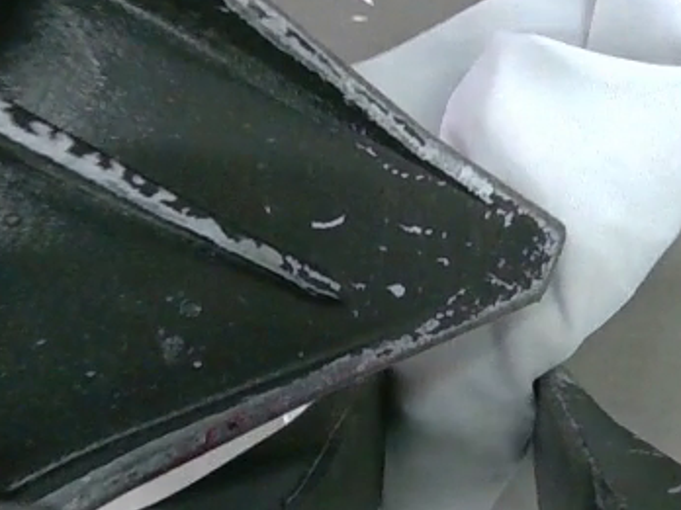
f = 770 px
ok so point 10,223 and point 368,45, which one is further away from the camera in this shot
Point 368,45

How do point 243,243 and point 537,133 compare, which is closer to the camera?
Point 243,243

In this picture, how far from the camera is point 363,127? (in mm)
Approx. 94 millimetres

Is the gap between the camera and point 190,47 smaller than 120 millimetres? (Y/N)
Y

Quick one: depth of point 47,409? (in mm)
Approx. 82 millimetres

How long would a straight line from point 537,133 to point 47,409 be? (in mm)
Approx. 82 millimetres

